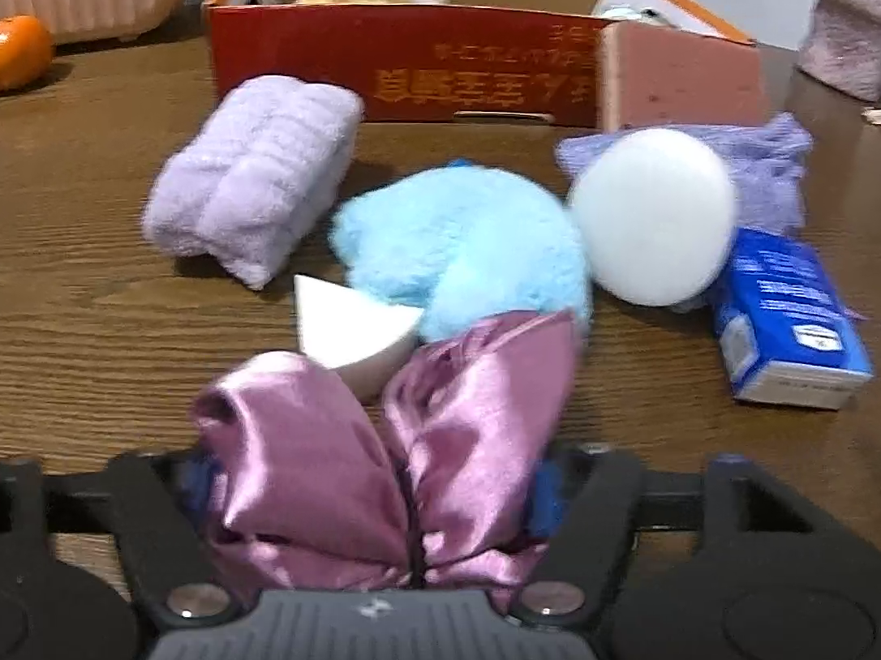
**Depth comparison between the pink satin bow and the fluffy blue puff: which is farther?**
Of the pink satin bow and the fluffy blue puff, the more distant from the viewpoint is the fluffy blue puff.

**Is it the pink sponge at (677,86) or the white round sponge at (653,216) that's farther from the camera?**
Of the pink sponge at (677,86) and the white round sponge at (653,216), the camera is farther from the pink sponge.

**Of the two, the open red cardboard box and the lilac rolled towel, which is closest to the camera?**
Weighing the open red cardboard box against the lilac rolled towel for camera distance, the nearer is the lilac rolled towel.

**Give me the direct distance from the pink satin bow at (381,447) to the white wedge sponge at (345,329). (Unit: cm)**
The pink satin bow and the white wedge sponge at (345,329) are 6.2 centimeters apart.

**How wide should I open the fingers to get around the lilac rolled towel? (Unit: cm)**
The width across the lilac rolled towel works out to 5.9 centimeters.

